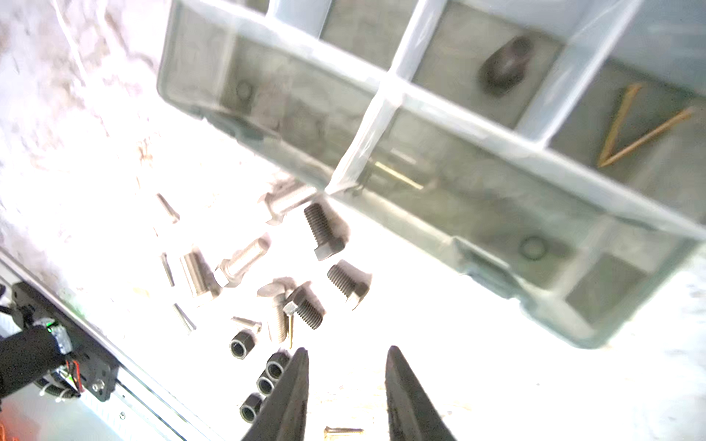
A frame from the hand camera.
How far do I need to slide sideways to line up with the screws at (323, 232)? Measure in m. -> 0.017 m left.
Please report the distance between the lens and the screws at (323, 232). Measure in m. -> About 0.190 m.
